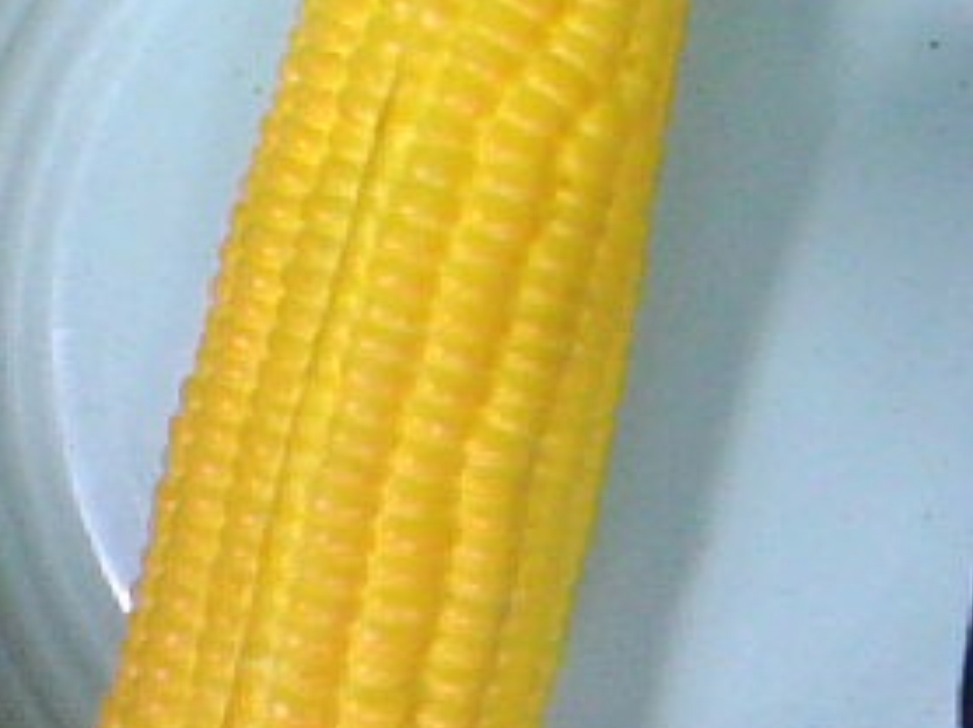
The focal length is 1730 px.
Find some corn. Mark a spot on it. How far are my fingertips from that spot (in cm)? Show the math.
Where the fingertips would meet: at (473, 596), depth ≈ 12.0 cm
Corn: at (320, 719), depth ≈ 18.3 cm
Ahead = object depth - fingertip depth = 18.3 - 12.0 = 6.3 cm
Right of the fingertips ≈ -1.6 cm
Down from the fingertips ≈ 2.8 cm
Distance = √(ahead² + right² + down²) = √(6.3² + (-1.6)² + 2.8²) = 7.1 cm
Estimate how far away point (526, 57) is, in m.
0.176
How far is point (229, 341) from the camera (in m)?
0.188
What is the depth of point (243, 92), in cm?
22.8
